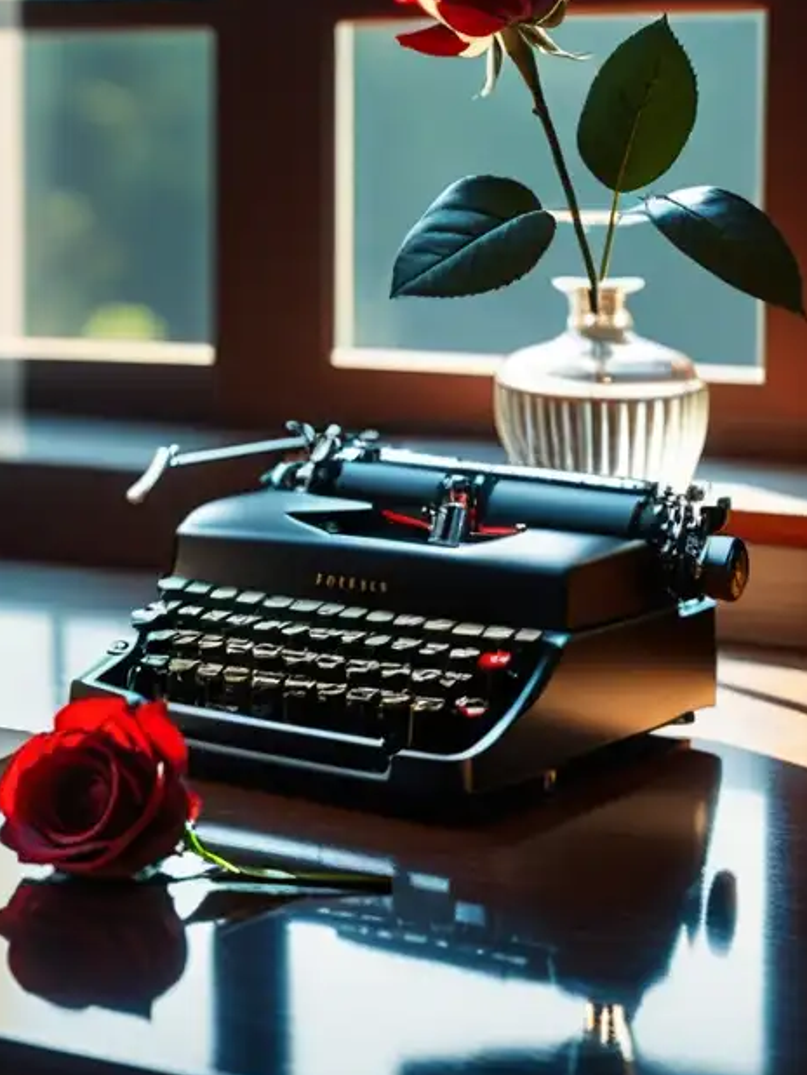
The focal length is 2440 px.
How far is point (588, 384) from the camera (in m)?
1.647
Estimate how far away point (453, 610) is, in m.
1.357
